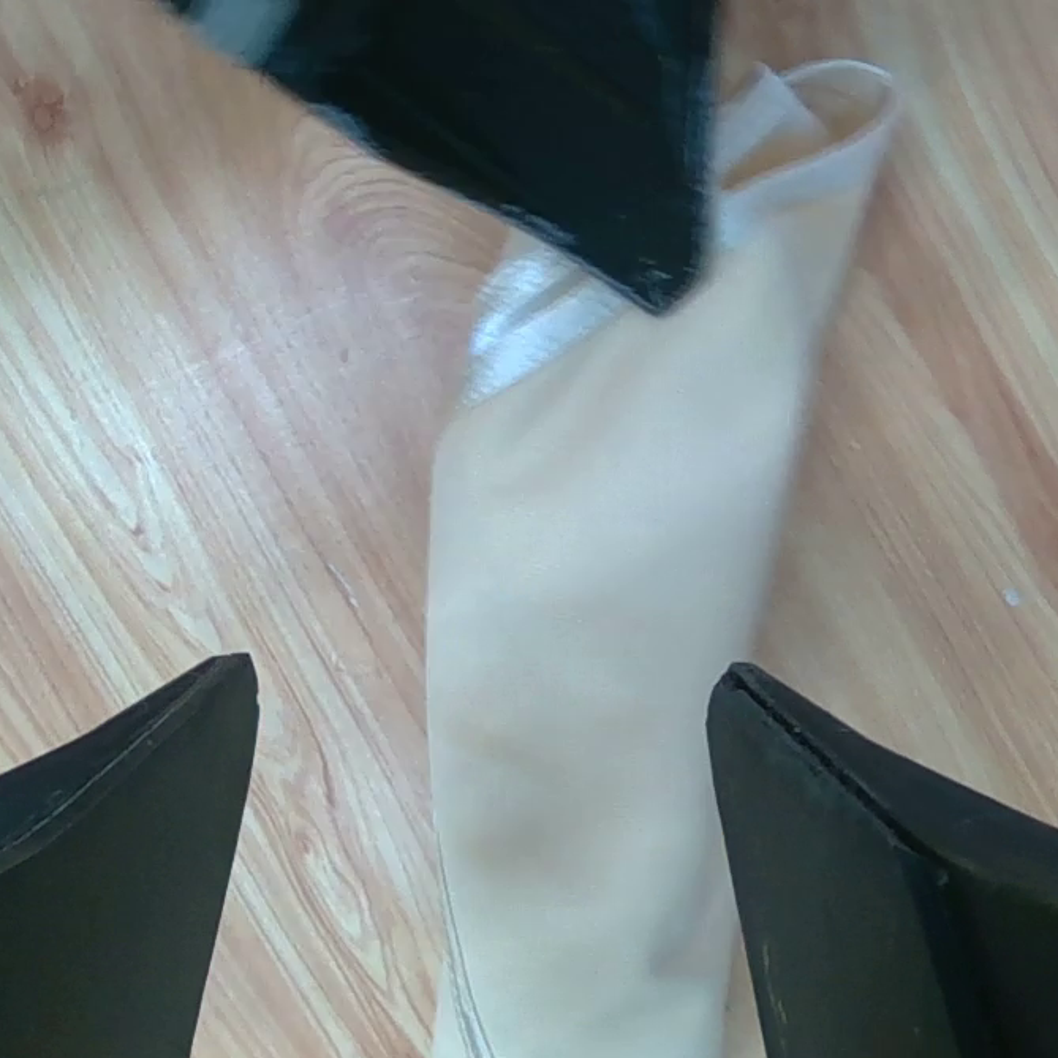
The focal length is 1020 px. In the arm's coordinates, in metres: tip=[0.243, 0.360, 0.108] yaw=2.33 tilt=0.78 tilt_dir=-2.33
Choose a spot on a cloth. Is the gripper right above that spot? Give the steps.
Cloth: pixel (615, 448)
Spot straight below the gripper: (498, 615)
Gap right in the picture ≈ 0.025 m
Gap up in the picture ≈ 0.035 m
Picture right, in the arm's axes = (cos(yaw), sin(yaw)) = (cos(2.33), sin(2.33)) = (-0.688, 0.725)
Picture up, in the arm's axes = (-sin(yaw), cos(yaw)) = (-0.725, -0.688)
Move = gap right × picture right + gap up × picture up = 0.025 × (-0.688, 0.725) + 0.035 × (-0.725, -0.688) = (-0.043, -0.006) m
Target = tip + move = (0.243, 0.360) + (-0.043, -0.006) = (0.200, 0.354) m
Length of the move = √((-0.043)² + (-0.006)²) = 0.043 m
Lined up (within 0.02 m)? 0.043 ≥ 0.02, so no
